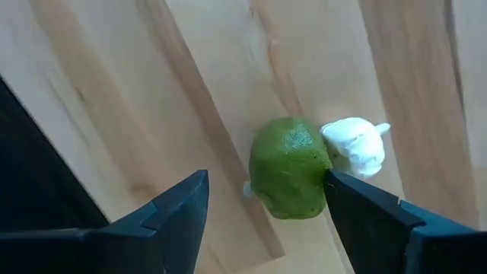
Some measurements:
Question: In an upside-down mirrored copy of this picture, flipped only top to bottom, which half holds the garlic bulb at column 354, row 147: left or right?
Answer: Right

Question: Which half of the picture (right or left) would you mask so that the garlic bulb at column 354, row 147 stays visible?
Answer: Left

